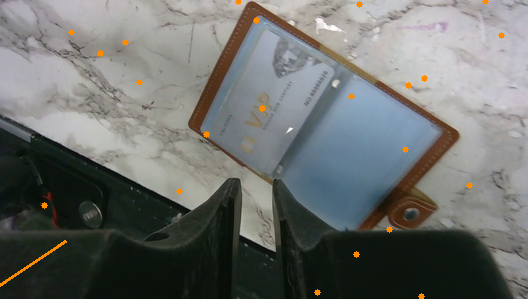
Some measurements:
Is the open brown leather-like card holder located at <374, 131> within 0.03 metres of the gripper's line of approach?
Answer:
No.
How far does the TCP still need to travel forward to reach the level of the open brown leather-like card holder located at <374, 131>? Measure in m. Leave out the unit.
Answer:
0.037
